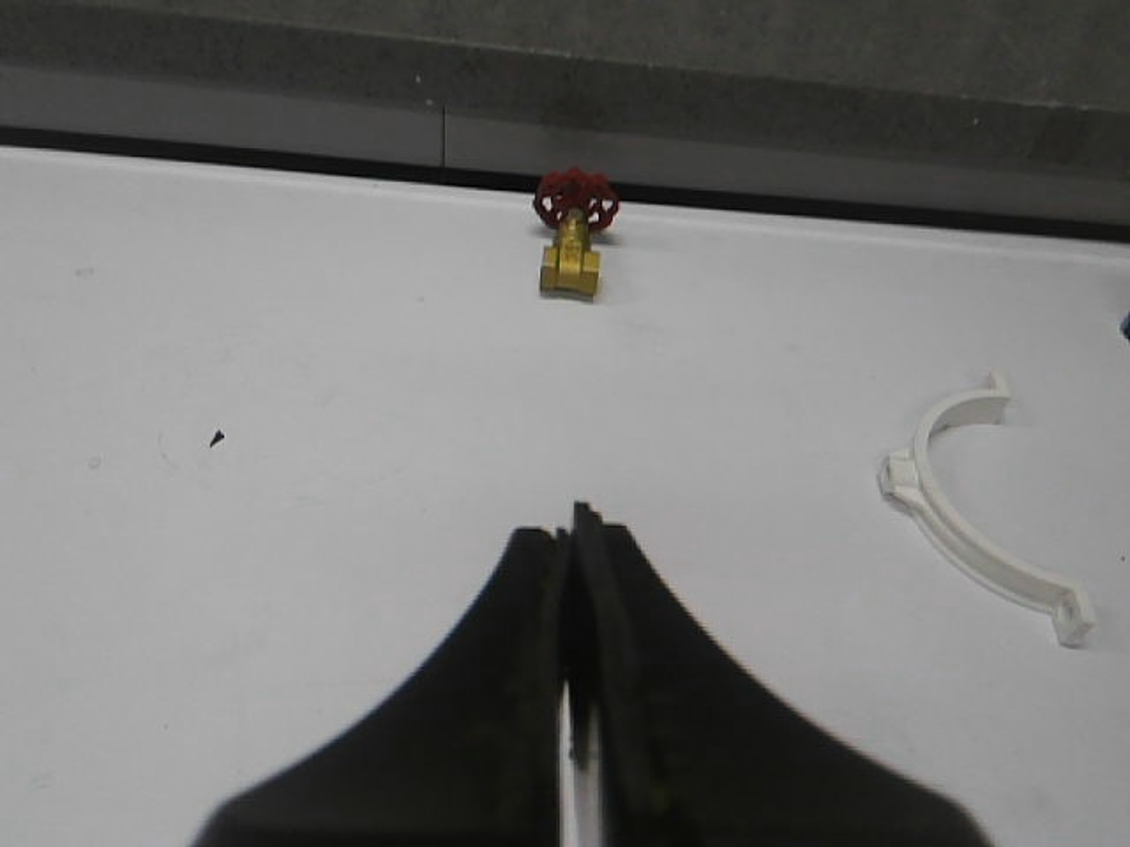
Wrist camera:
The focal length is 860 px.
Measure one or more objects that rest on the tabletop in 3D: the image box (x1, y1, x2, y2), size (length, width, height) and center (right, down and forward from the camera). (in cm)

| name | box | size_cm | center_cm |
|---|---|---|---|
| white curved plastic part | [879, 371, 1096, 646] | [14.3, 7.4, 1.7] | [18.7, 3.3, 41.5] |

